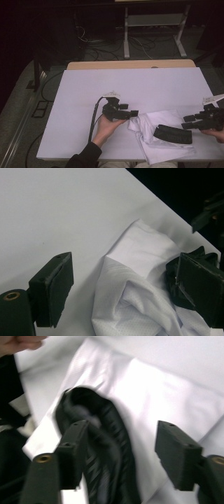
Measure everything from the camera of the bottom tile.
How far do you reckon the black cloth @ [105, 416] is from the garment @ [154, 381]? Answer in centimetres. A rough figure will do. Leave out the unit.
8
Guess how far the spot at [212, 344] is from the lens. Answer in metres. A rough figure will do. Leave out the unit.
0.19
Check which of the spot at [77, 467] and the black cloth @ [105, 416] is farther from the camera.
black cloth @ [105, 416]
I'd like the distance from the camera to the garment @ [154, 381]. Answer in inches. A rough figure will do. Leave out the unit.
8
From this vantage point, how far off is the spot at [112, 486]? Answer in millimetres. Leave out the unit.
132
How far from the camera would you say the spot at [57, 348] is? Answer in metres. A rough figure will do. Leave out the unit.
0.36
